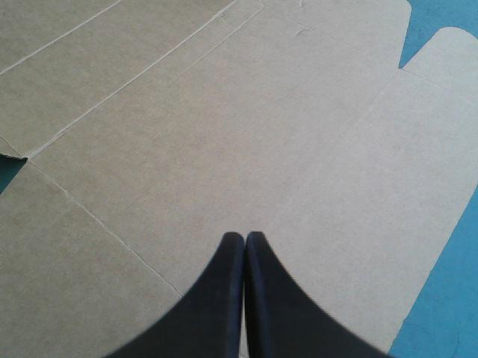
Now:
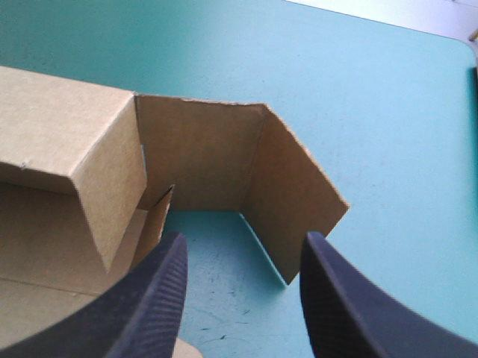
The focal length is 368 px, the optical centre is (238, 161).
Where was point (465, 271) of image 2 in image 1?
out of view
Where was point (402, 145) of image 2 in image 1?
out of view
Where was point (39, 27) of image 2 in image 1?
out of view
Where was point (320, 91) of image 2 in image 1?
out of view
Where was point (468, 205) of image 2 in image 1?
out of view
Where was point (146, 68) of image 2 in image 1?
out of view
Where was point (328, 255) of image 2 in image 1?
on the gripper
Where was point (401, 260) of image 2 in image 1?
out of view
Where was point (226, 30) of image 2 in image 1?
out of view
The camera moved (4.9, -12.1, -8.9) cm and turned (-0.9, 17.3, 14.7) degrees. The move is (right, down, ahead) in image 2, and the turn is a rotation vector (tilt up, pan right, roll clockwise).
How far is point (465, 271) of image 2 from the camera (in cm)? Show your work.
Match in image 1: out of view, so can't triangulate
Estimated depth ≈ 43.4 cm
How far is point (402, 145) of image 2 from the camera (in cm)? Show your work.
Match in image 1: out of view, so can't triangulate
Estimated depth ≈ 52.6 cm
